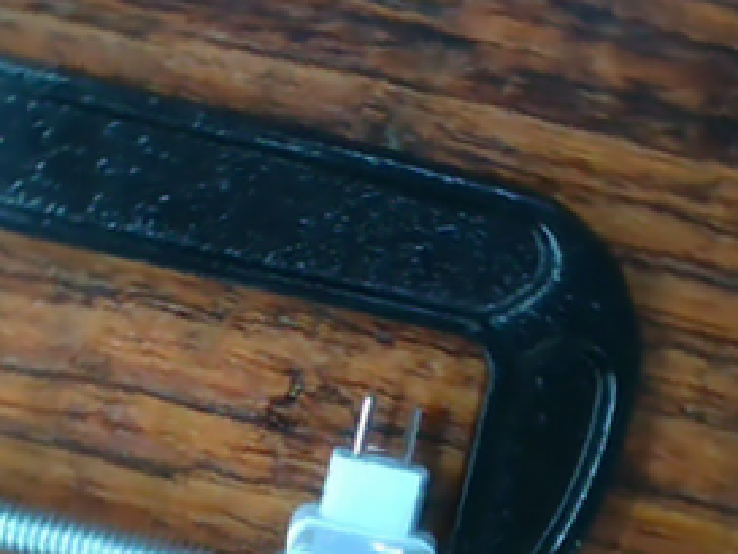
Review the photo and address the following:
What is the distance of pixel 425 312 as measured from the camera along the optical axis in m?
0.335

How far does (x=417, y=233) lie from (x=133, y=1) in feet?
0.337

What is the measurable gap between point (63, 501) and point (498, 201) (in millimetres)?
154

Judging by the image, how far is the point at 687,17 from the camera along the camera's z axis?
1.120 ft

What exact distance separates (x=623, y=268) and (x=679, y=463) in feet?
0.202

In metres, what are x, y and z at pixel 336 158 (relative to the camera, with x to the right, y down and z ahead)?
(-0.009, -0.032, 0.335)

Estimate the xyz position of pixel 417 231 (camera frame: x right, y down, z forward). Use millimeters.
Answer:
(13, -13, 335)

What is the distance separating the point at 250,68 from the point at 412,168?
0.055 metres

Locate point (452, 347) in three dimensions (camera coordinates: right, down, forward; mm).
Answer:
(24, 20, 350)

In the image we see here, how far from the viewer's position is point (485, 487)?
1.105ft

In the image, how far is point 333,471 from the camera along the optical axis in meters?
0.338

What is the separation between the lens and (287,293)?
337mm

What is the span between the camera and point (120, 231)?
0.337 m

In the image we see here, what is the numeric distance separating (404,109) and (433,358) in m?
0.071

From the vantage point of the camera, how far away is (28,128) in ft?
1.104

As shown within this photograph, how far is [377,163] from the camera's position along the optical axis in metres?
0.334

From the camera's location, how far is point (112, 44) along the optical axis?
0.347m
